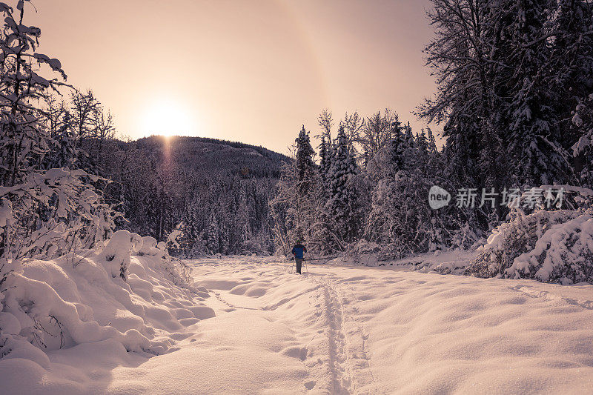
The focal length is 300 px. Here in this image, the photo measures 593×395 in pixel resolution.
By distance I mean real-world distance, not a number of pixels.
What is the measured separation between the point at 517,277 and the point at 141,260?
9362 millimetres

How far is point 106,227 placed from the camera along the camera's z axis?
20.3ft

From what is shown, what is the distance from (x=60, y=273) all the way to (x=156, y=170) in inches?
1880

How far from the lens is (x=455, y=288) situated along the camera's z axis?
18.5 feet

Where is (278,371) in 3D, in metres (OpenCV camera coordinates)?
(-0.22, 2.08, 3.58)

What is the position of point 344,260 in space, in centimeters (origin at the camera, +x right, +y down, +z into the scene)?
(321, 423, 2009)

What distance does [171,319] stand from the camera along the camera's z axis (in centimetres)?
516

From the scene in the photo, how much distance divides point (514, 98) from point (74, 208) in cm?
1731

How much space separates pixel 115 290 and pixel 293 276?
23.9 feet

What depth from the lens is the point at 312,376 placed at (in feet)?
11.7

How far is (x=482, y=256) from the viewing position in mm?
8945

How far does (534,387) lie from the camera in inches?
99.4

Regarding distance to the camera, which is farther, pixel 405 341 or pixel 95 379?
pixel 405 341

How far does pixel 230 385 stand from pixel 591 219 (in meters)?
8.46

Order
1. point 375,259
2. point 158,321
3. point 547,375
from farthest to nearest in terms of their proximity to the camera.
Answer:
1. point 375,259
2. point 158,321
3. point 547,375

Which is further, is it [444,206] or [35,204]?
[444,206]

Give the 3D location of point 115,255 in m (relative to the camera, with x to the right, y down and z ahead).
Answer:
(-3.30, 1.05, 5.46)

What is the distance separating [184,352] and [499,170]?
18.0 meters

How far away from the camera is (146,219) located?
38469 millimetres

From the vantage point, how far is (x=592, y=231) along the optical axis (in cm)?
671

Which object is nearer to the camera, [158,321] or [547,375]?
[547,375]

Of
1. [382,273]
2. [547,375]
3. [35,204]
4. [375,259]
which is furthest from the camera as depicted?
[375,259]

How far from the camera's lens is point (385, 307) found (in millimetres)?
5816
